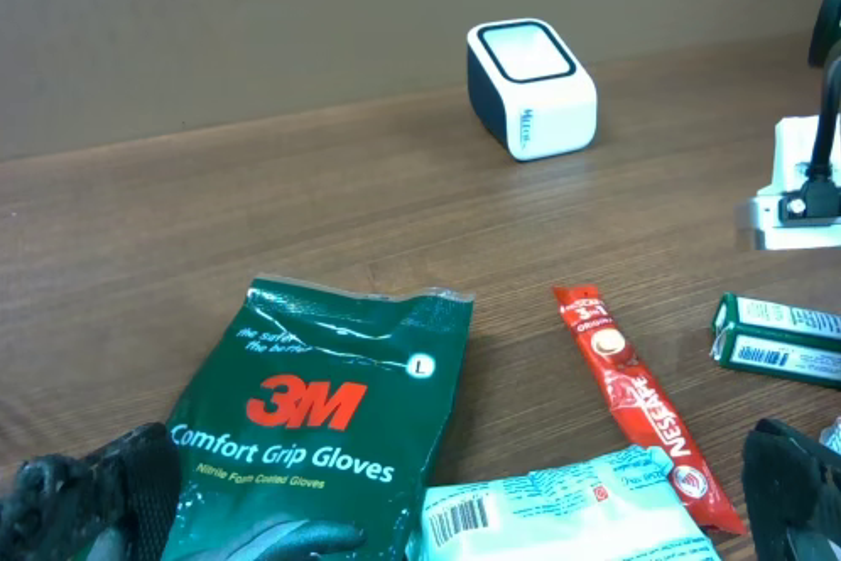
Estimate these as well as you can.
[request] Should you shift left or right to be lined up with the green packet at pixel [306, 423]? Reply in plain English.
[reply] In this image, the green packet at pixel [306, 423] sits on the gripper's left.
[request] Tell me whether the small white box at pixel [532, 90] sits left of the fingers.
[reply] Nope
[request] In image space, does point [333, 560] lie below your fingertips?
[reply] Yep.
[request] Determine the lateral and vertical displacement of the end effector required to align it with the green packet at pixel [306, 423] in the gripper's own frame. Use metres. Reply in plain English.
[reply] To center the green packet at pixel [306, 423] on the tool axis, the gripper moves 0.073 metres to the left and 0.108 metres down.
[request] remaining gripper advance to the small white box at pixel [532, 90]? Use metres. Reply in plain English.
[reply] The approach depth from the fingertips to the small white box at pixel [532, 90] is about 0.406 metres.
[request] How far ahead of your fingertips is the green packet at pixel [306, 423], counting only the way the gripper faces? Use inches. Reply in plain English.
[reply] Depth-wise, along the approach, the green packet at pixel [306, 423] lies in front of the fingers by 4.9 inches.
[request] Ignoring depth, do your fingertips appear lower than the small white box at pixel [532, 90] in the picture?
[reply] Yep.
